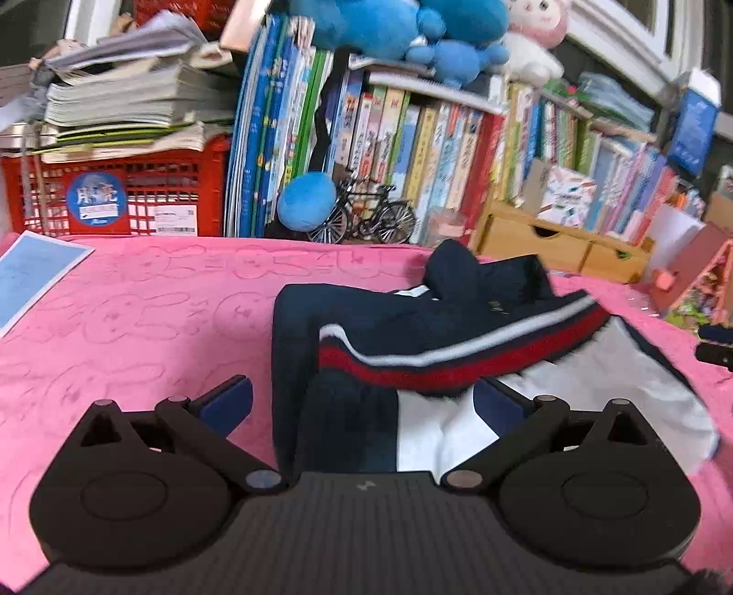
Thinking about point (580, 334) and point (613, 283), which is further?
point (613, 283)

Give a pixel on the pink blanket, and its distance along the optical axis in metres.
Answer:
(137, 320), 0.258 metres

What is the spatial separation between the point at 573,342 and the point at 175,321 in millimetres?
337

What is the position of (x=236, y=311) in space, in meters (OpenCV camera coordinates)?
(-0.118, 0.014, 0.298)

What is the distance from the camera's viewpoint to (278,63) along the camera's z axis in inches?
12.34

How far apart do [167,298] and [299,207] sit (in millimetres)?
181

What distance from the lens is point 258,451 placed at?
19.1cm

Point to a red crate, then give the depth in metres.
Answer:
(114, 192), 0.330 metres

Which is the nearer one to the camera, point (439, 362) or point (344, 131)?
point (439, 362)

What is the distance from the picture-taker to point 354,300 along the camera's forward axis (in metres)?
0.309

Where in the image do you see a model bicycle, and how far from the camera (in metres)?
(366, 214), 0.469 metres

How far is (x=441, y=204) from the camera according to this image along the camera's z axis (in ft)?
1.618

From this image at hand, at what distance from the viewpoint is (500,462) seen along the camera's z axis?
6.4 cm

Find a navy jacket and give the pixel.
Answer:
(412,330)

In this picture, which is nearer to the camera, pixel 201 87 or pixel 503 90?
pixel 201 87

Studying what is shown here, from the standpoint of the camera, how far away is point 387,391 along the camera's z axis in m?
0.180

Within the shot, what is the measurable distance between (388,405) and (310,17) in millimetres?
425

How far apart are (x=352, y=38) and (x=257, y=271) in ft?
1.008

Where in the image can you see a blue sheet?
(32,274)

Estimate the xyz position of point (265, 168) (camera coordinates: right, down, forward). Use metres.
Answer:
(-0.119, -0.153, 0.378)

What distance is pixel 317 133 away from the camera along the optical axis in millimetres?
382

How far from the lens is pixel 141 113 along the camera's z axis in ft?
0.826
